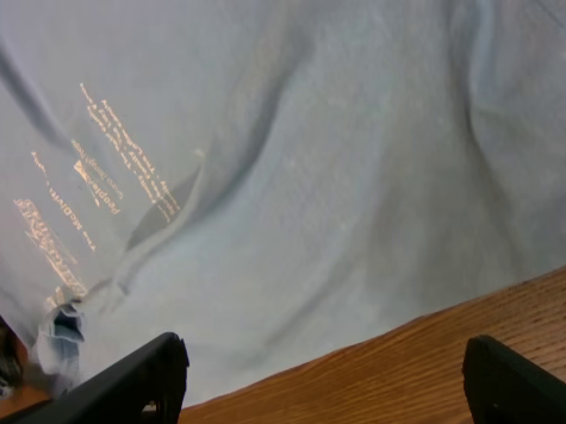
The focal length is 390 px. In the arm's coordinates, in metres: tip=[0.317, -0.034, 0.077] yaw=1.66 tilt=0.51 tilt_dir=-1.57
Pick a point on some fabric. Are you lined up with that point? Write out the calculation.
Fabric: pixel (268, 173)
Going straight down, the gripper lands at: (424, 227)
Offset right in the picture ≈ -0.083 m
Offset up in the picture ≈ 0.011 m
Picture right, in the arm's axes = (cos(yaw), sin(yaw)) = (cos(1.66), sin(1.66)) = (-0.089, 0.996)
Picture up, in the arm's axes = (-sin(yaw), cos(yaw)) = (-0.996, -0.089)
Move = offset right × picture right + offset up × picture up = -0.083 × (-0.089, 0.996) + 0.011 × (-0.996, -0.089) = (-0.004, -0.084) m
New position = tip + move = (0.317, -0.034) + (-0.004, -0.084) = (0.313, -0.118) m
Distance to move = √((-0.004)² + (-0.084)²) = 0.084 m
Lined up (within 0.02 m)? 0.084 ≥ 0.02, so no
